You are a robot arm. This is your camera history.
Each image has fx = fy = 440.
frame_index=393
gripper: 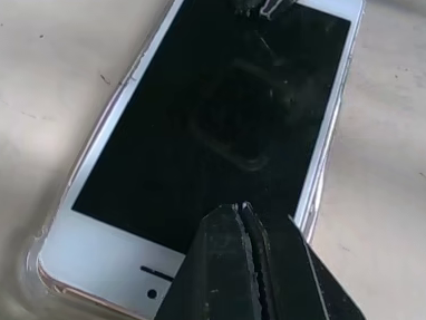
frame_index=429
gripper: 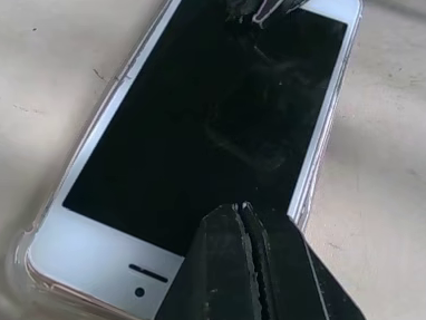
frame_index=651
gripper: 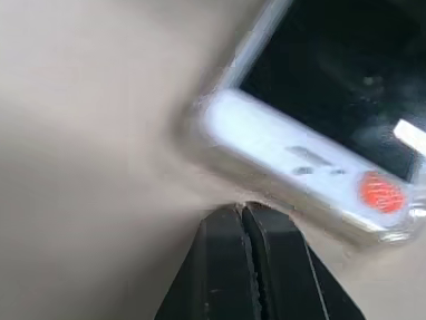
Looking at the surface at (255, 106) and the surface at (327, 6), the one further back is the surface at (327, 6).
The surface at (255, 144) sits 107 millimetres from the camera.
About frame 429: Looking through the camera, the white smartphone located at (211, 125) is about 121 millimetres away.
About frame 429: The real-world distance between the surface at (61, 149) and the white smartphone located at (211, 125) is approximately 40 millimetres.
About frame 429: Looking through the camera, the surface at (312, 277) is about 68 millimetres away.
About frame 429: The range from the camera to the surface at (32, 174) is 111 millimetres.
